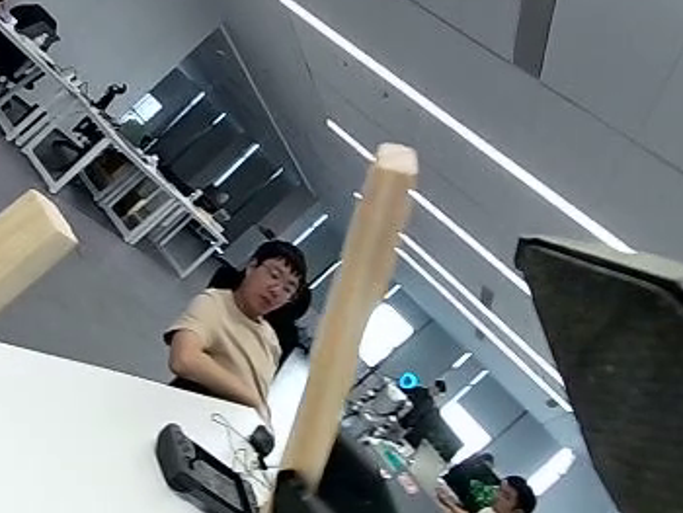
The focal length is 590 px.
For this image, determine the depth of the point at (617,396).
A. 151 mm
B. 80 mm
B
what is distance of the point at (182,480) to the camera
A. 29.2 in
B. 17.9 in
A
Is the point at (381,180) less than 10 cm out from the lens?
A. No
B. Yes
A
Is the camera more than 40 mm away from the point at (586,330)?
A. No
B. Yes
B
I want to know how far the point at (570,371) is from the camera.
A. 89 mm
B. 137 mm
A
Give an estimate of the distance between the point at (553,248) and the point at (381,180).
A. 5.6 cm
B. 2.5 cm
A
